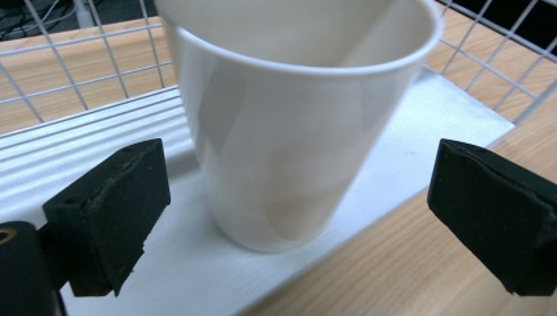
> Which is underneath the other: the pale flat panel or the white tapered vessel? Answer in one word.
panel
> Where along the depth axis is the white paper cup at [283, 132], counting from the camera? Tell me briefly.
6.6 centimeters from the camera.
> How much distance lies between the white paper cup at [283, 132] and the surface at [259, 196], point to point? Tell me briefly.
Approximately 3.2 centimeters.
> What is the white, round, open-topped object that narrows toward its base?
a white cup
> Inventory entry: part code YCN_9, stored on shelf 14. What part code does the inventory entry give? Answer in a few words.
YCN_9
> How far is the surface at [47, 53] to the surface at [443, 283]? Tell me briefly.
Best guess: 33.3 centimeters.
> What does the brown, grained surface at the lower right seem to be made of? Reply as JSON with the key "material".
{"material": "wood"}
